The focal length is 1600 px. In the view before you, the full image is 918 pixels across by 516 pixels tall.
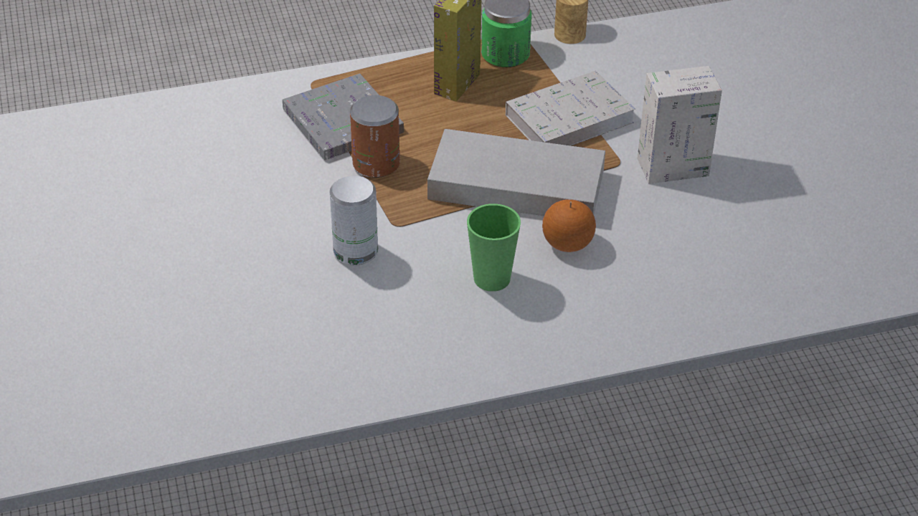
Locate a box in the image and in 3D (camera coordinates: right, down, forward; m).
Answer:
(513,173), at (0.082, -0.129, 2.421)

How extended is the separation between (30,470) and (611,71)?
1.18 metres

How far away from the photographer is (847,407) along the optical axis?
2964 mm

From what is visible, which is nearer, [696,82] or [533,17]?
[696,82]

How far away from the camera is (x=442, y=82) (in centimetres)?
260.2

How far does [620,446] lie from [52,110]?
1.15m

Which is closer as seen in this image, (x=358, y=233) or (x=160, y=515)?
(x=358, y=233)

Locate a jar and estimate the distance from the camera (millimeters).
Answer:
(506, 32), 2627 millimeters

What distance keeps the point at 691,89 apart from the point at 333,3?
5.595 ft

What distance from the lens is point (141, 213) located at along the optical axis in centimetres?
241.2

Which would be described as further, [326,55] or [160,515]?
[326,55]

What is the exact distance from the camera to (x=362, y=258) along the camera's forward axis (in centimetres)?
232.2

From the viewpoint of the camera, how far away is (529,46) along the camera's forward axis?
8.799ft

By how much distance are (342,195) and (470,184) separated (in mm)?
231

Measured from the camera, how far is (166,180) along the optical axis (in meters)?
2.47

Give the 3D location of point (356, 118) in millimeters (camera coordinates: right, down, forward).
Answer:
(-155, -210, 2407)

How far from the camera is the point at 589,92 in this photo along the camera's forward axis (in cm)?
258.9

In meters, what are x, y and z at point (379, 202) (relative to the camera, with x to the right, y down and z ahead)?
(-0.120, -0.085, 2.432)

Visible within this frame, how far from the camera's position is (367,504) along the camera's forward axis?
2.79 m
